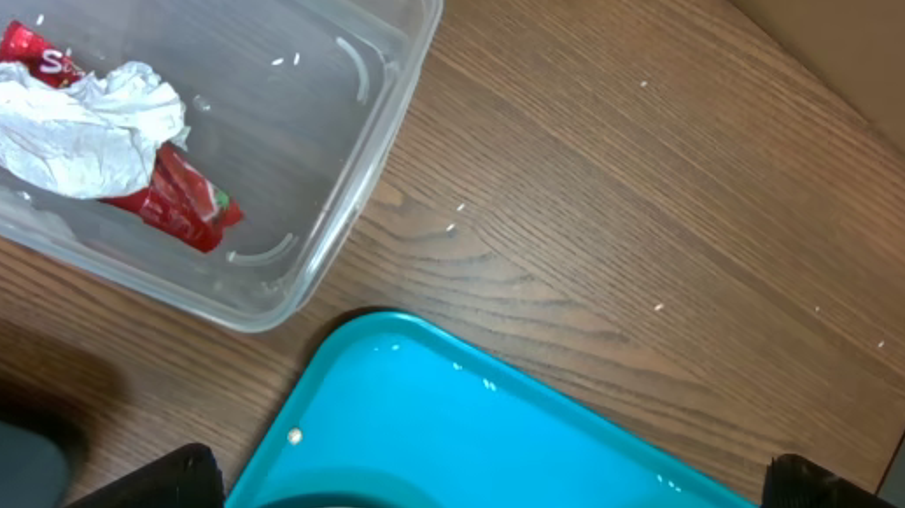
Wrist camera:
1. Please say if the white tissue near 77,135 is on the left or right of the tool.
Left
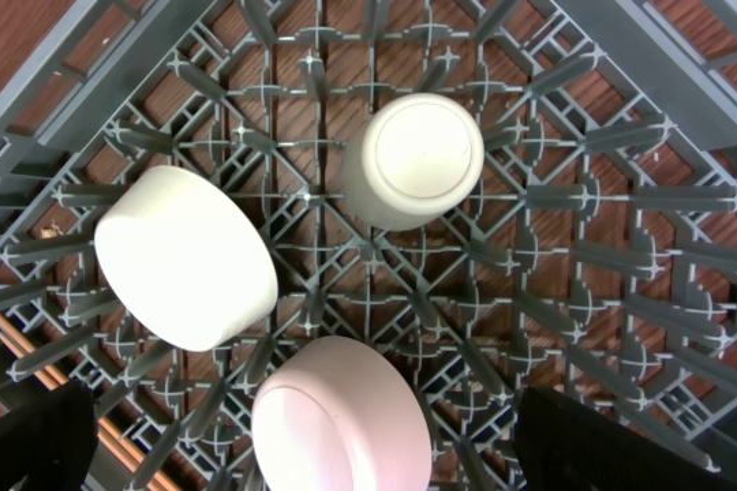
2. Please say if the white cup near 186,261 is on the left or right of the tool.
Left
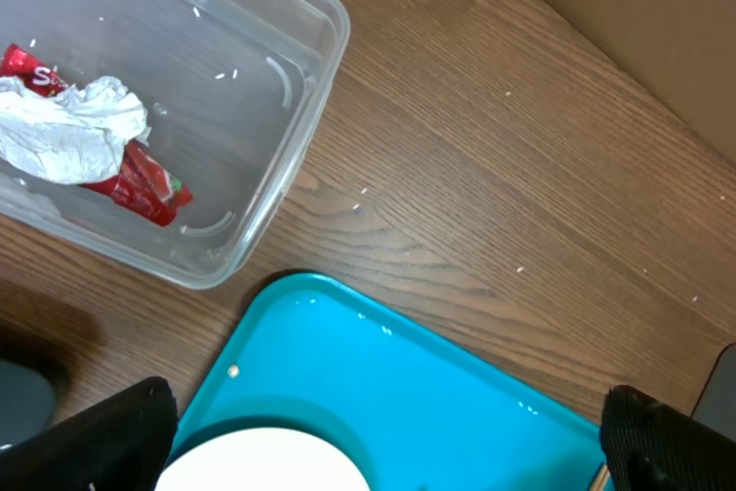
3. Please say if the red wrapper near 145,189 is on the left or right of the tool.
Left
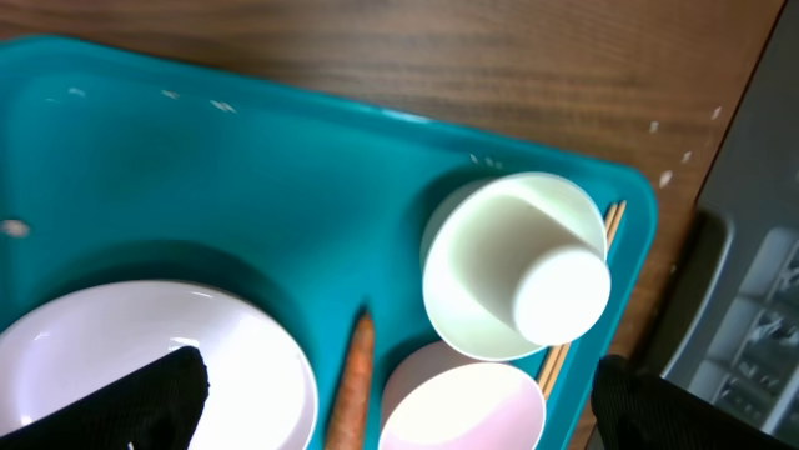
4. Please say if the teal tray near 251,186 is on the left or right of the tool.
Left
